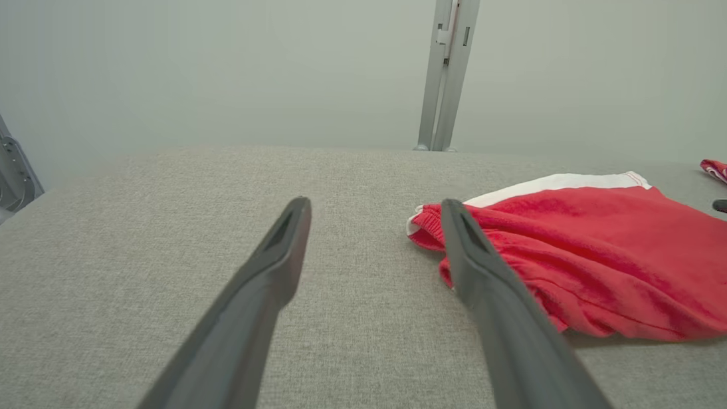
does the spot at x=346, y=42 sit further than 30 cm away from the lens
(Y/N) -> Y
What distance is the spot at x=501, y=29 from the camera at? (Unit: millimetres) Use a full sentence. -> The z-distance from the camera to the spot at x=501, y=29 is 621 mm.
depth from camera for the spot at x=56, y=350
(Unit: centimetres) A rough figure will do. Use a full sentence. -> In this image, the depth of the spot at x=56, y=350 is roughly 20 cm.
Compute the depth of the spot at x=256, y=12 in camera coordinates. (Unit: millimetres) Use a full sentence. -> The spot at x=256, y=12 lies at roughly 615 mm from the camera.
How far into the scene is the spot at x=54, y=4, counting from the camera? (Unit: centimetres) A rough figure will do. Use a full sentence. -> From the lens, the spot at x=54, y=4 is about 60 cm away.
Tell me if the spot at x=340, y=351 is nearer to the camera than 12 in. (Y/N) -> Y
